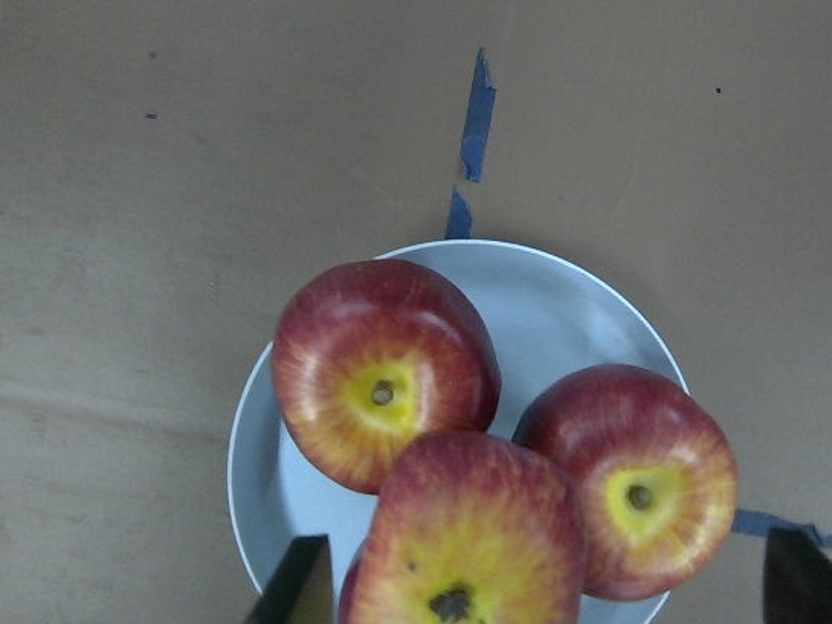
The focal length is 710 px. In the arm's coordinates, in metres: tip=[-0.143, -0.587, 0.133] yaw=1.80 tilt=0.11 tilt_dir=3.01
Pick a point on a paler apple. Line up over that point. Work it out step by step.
Paler apple: pixel (466, 571)
Where the gripper would land: (542, 542)
Error right in the image ≈ -0.018 m
Error up in the image ≈ -0.005 m
Image right, in the arm's axes = (cos(yaw), sin(yaw)) = (cos(1.80), sin(1.80)) = (-0.227, 0.974)
Image up, in the arm's axes = (-sin(yaw), cos(yaw)) = (-0.974, -0.227)
Move = error right * image right + error up * image up = -0.018 * (-0.227, 0.974) + (-0.005) * (-0.974, -0.227) = (0.009, -0.016) m
Goal = tip + move = (-0.143, -0.587) + (0.009, -0.016) = (-0.134, -0.603) m
Length of the move = sqrt(0.009^2 + (-0.016)^2) = 0.018 m
Lined up before the move (within 0.02 m)? 0.018 < 0.02, so yes
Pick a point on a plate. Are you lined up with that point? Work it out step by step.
Plate: pixel (557, 319)
Where the gripper would land: (542, 542)
Error right in the image ≈ 0.020 m
Error up in the image ≈ 0.049 m
Image right, in the arm's axes = (cos(yaw), sin(yaw)) = (cos(1.80), sin(1.80)) = (-0.227, 0.974)
Image up, in the arm's axes = (-sin(yaw), cos(yaw)) = (-0.974, -0.227)
Move = error right * image right + error up * image up = 0.020 * (-0.227, 0.974) + 0.049 * (-0.974, -0.227) = (-0.052, 0.008) m
Goal = tip + move = (-0.143, -0.587) + (-0.052, 0.008) = (-0.195, -0.579) m
Length of the move = sqrt((-0.052)^2 + 0.008^2) = 0.053 m
Lined up (within 0.02 m)? 0.053 >= 0.02, so no
